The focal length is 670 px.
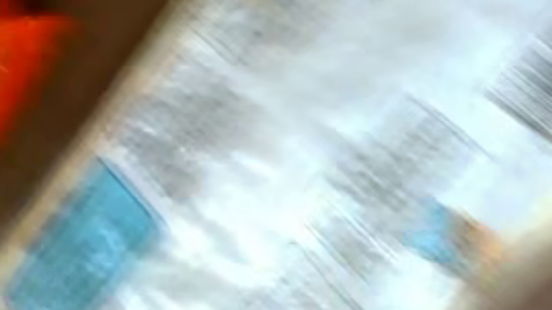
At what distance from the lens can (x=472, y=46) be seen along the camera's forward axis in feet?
0.651

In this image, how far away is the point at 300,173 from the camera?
21.5 cm

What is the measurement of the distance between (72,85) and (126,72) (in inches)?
0.92

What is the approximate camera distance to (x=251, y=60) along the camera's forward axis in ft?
0.717

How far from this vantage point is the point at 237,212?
8.73 inches

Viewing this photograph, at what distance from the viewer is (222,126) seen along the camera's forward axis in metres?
0.223

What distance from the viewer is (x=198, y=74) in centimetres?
22.5

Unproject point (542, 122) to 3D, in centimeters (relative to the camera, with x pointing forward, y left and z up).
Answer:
(19.8, -7.2, 1.0)

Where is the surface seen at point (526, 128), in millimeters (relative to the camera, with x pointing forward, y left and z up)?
(198, -68, 8)

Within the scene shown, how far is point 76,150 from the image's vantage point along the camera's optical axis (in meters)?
0.242

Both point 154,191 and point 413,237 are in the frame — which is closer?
point 413,237

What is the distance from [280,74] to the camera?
0.707 feet

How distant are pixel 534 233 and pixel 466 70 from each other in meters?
0.050

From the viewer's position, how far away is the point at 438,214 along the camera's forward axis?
20.8cm

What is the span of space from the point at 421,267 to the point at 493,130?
0.046 metres

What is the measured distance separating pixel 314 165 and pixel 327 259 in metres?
0.030

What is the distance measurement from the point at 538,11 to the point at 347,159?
6.7 centimetres

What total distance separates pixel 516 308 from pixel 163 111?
0.125 metres

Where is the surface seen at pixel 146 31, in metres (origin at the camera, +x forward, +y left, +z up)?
(0.229, 0.046, 0.043)

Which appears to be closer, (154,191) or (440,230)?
(440,230)
